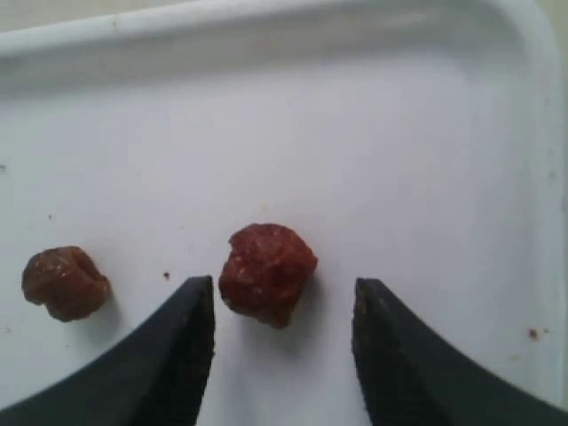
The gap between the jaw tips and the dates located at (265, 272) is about 1.2 centimetres.
